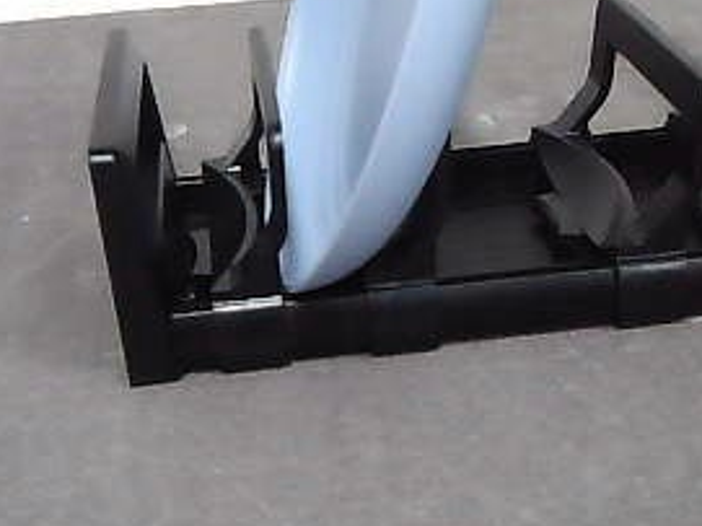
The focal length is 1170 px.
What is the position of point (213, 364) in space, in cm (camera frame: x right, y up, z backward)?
(-4.4, -3.2, -37.4)

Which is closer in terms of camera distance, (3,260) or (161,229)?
(161,229)

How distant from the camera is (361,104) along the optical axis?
0.43 meters

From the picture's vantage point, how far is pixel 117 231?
0.35 meters

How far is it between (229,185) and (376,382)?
104 mm

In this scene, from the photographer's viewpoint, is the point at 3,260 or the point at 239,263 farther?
the point at 3,260

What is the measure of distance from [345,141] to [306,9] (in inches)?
3.68

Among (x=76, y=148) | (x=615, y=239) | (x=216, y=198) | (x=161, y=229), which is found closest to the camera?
(x=161, y=229)

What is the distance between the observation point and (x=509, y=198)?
1.543 feet

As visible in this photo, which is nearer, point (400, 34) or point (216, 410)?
point (216, 410)

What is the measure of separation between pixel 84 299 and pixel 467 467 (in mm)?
168

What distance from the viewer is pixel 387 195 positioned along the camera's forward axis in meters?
0.34

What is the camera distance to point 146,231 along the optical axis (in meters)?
0.35

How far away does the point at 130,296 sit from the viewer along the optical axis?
0.36 meters

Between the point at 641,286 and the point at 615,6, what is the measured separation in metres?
0.13

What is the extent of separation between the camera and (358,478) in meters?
0.33

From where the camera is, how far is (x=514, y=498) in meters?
0.31

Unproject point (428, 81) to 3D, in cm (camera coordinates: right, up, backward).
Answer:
(2.1, 4.9, -32.6)

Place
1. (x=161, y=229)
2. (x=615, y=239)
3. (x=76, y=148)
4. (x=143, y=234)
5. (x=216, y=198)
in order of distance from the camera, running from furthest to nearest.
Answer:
1. (x=76, y=148)
2. (x=216, y=198)
3. (x=615, y=239)
4. (x=161, y=229)
5. (x=143, y=234)

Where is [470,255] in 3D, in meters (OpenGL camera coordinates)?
(0.043, 0.003, -0.431)

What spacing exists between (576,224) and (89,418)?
7.35 inches

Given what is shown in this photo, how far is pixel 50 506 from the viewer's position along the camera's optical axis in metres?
0.32

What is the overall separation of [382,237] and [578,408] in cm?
7.8
